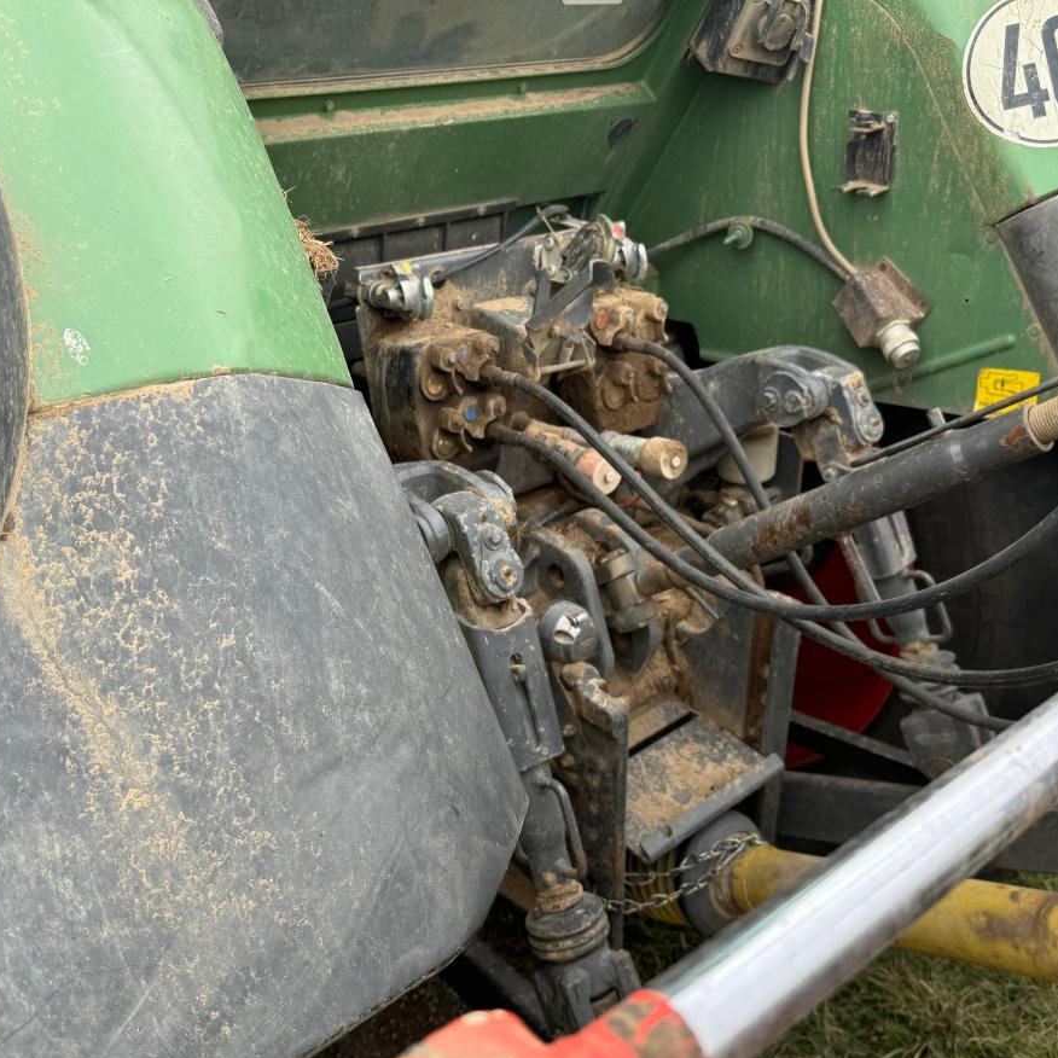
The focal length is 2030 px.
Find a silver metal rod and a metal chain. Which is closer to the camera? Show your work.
Silver metal rod: at (946, 835), depth ≈ 106.5 cm
Metal chain: at (670, 873), depth ≈ 187.9 cm
Depths: 106.5 < 187.9
Closer: silver metal rod
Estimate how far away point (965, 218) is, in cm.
194.7
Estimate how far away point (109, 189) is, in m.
1.246
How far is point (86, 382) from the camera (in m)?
1.219
